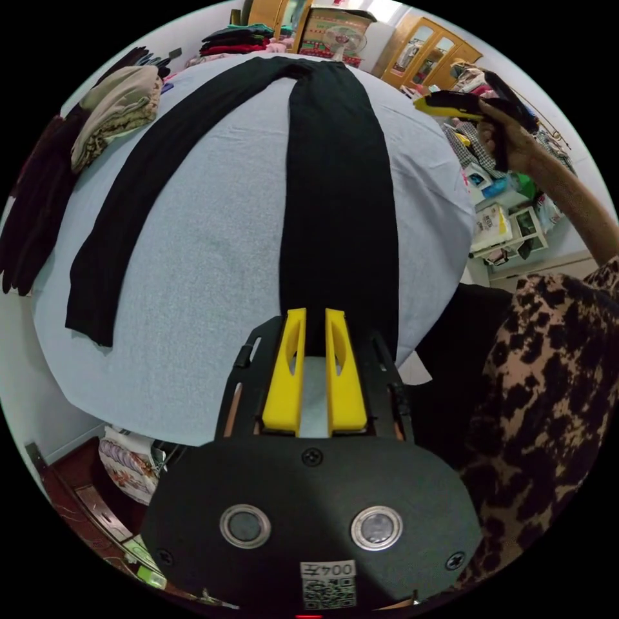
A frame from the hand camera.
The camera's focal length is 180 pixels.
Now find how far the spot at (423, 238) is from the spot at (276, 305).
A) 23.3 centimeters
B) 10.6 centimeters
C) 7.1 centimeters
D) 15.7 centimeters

A

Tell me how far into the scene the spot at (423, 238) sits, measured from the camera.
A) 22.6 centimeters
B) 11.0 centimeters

A

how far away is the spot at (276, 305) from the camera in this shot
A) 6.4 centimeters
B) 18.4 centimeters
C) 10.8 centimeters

B

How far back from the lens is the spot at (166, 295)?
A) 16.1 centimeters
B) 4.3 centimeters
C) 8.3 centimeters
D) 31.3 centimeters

A

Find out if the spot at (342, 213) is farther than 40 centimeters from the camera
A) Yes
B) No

B

